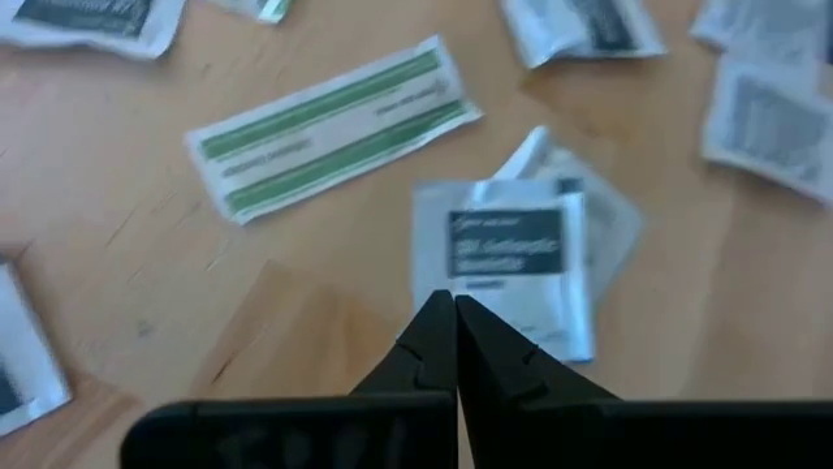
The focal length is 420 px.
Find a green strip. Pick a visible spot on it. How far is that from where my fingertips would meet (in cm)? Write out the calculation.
Where the fingertips would meet: at (459, 311), depth ≈ 11.0 cm
Green strip: at (423, 64), depth ≈ 14.7 cm
Ahead = object depth − fingertip depth = 14.7 − 11.0 = 3.7 cm
Right of the fingertips ≈ -0.9 cm
Down from the fingertips ≈ -8.0 cm
Total distance = √(ahead² + right² + down²) = √(3.7² + (-0.9)² + (-8.0)²) = 8.9 cm
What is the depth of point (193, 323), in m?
0.12
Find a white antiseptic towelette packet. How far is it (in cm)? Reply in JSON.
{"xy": [768, 129], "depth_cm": 16.1}
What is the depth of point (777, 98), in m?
0.17
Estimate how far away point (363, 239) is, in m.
0.13
